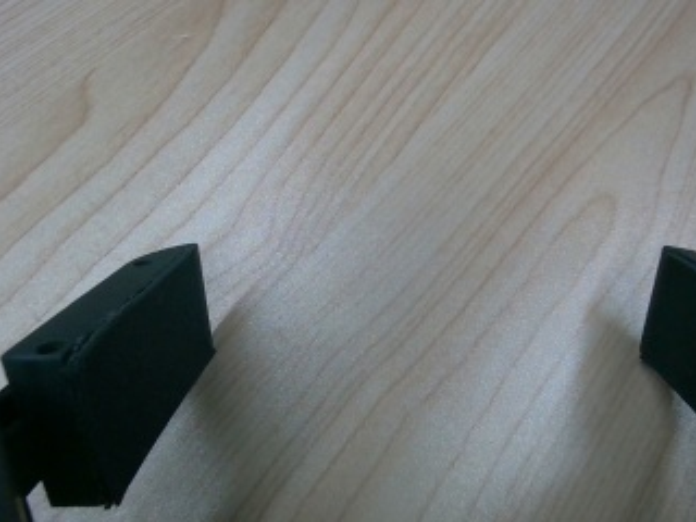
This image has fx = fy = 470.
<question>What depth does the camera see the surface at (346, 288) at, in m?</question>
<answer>It's 0.105m away.</answer>
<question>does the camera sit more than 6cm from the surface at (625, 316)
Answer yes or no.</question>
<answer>Yes</answer>
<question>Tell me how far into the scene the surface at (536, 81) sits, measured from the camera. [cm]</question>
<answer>It's 12.6cm away.</answer>
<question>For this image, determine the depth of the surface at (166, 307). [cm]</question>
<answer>Roughly 7.4cm.</answer>
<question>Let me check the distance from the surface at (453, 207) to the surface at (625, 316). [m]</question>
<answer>Somewhere around 0.045m.</answer>
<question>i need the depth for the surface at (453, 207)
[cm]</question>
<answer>Roughly 11.2cm.</answer>
